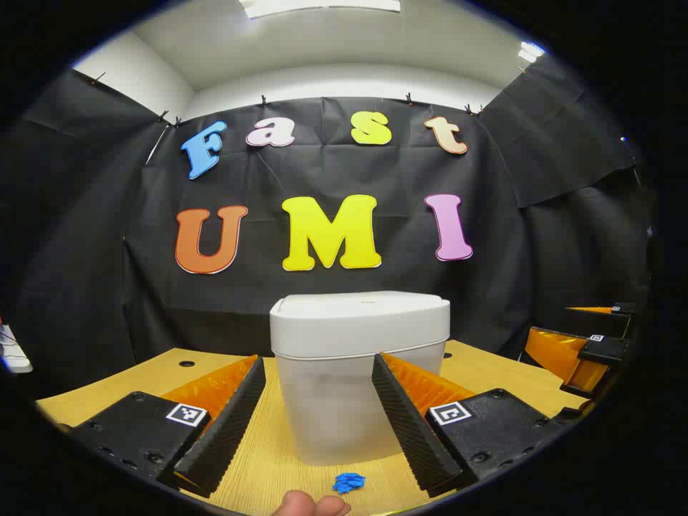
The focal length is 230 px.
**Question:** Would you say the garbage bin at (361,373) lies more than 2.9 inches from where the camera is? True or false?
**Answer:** true

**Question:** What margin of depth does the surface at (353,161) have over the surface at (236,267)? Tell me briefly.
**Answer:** by 5.8 inches

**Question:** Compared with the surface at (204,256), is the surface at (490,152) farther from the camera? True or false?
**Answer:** true

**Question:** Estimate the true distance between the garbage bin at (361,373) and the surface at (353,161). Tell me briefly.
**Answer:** approx 34.9 inches

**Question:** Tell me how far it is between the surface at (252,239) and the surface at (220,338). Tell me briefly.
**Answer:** It comes to 16.4 inches.

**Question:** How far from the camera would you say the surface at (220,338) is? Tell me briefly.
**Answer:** The surface at (220,338) sits about 26.2 inches away.

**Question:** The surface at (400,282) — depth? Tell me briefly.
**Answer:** 31.1 inches from the camera.

